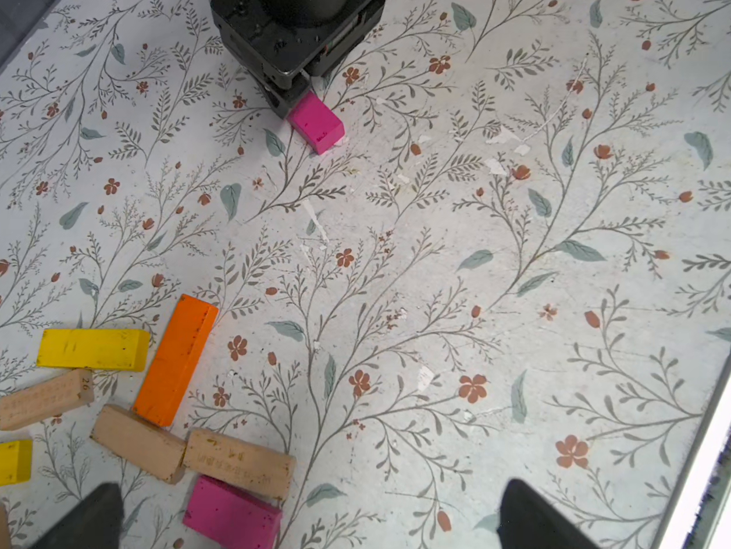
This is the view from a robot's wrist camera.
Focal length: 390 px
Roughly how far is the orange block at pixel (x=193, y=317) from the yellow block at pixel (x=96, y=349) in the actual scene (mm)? Just about 83 mm.
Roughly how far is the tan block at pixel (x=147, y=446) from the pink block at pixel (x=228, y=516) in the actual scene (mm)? Just about 74 mm.
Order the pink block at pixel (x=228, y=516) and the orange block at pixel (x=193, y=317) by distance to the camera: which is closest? The pink block, it seems.
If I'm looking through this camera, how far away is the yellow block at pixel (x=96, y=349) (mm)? Around 307 mm.
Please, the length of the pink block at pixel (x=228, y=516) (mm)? Maybe 61 mm.
